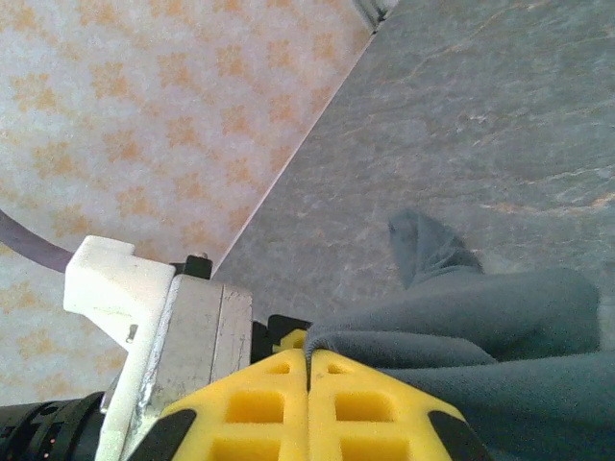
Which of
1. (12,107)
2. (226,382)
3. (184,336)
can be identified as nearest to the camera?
(226,382)

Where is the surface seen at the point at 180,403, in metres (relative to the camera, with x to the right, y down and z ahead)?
(-0.023, 0.031, 0.066)

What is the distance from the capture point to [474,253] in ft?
1.192

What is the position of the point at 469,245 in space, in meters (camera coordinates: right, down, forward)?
(0.156, 0.018, 0.370)

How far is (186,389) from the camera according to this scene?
0.093m

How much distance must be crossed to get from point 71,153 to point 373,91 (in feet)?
1.521

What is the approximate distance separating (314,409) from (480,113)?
0.446 metres

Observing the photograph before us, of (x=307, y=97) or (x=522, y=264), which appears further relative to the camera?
(x=307, y=97)

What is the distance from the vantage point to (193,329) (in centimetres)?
10.5

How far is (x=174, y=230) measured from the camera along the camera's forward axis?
673 mm

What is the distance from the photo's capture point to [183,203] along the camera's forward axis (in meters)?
0.665

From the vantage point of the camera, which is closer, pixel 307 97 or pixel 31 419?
pixel 31 419

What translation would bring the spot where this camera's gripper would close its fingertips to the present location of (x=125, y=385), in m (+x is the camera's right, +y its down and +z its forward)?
(-0.048, 0.006, 0.003)

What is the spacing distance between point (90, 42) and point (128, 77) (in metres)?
0.061

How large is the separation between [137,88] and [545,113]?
543 millimetres

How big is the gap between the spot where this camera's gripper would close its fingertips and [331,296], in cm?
36.7

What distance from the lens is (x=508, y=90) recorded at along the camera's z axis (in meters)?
0.421

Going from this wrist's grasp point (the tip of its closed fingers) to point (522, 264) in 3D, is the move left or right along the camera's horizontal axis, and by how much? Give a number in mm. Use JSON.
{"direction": "right", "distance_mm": 186}

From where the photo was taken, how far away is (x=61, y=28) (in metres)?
0.493

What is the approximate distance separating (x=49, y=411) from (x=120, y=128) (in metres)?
0.507

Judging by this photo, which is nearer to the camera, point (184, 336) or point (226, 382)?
point (226, 382)

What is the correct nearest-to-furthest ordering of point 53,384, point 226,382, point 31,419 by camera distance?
1. point 226,382
2. point 31,419
3. point 53,384

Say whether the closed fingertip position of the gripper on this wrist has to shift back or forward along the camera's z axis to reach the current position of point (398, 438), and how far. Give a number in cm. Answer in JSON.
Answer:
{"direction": "back", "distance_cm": 3.5}

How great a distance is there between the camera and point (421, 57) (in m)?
0.548

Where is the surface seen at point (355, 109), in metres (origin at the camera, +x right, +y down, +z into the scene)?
(0.070, -0.189, 0.599)

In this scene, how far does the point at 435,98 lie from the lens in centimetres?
49.1

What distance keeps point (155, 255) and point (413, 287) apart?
0.486 metres
